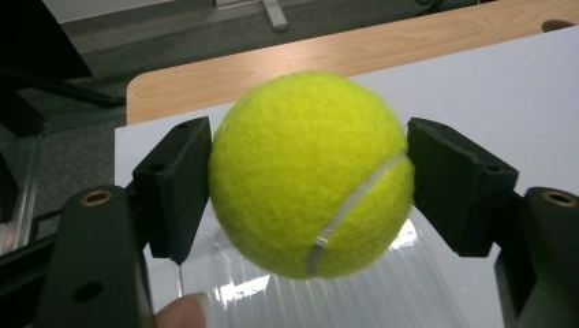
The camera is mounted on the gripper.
Operator: What's the camera depth reading for the yellow-green tennis ball at x=307, y=178 (centimetres)?
Robot: 6.4
Operator: What distance separates the point at x=101, y=88 from the camera (centimetres)?
Robot: 128.8
Operator: What's the depth of the tray at x=381, y=293 in this frame (centimetres)?
Robot: 20.1
Operator: What distance is the point at x=572, y=176 from the camera at (centimetres)?
Robot: 24.7
Operator: Compute the depth of the point at x=559, y=284 in camera coordinates. I need it in centimetres.
Robot: 5.1
Operator: Can you tell if the point at x=320, y=190 is more than 5 cm away from the camera? True or false?
Robot: true
Operator: What distance is there between the yellow-green tennis ball at x=307, y=178 and the tray at x=381, y=293 (centimetres)?
Robot: 17.2
